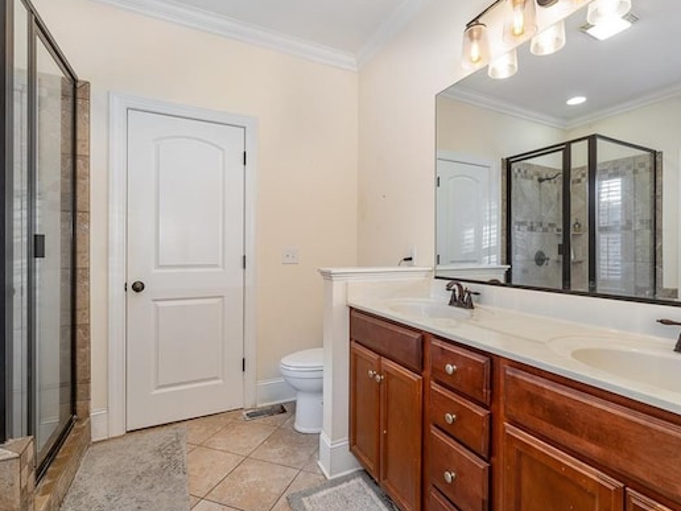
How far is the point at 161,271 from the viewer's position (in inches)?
92.6

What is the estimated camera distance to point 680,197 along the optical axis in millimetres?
1041

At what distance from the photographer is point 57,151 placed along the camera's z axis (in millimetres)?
1981

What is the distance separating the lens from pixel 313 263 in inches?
109

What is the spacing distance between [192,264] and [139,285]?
33 centimetres

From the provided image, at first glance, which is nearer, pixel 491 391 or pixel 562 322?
pixel 491 391

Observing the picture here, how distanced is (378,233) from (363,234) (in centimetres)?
23

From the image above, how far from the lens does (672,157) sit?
1055 millimetres

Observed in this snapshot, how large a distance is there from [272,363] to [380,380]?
4.36 feet

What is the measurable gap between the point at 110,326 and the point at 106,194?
796 millimetres

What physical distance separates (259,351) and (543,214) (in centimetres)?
202

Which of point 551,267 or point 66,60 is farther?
point 66,60

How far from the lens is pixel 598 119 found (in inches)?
49.4

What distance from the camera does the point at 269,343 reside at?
2.64 m

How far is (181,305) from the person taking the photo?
94.6 inches

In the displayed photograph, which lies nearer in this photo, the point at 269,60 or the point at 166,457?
the point at 166,457

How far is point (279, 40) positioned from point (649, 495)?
2975 millimetres

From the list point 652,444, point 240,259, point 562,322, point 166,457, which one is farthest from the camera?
point 240,259

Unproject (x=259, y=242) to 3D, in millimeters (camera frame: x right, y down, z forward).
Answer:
(-575, -95, 2586)

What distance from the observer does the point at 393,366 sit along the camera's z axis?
1440 millimetres

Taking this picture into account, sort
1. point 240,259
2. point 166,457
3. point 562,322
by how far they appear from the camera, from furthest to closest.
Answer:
1. point 240,259
2. point 166,457
3. point 562,322

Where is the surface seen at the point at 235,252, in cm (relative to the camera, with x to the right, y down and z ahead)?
(-73, -2, 253)

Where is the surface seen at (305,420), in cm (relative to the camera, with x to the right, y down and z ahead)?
(-21, 102, 223)
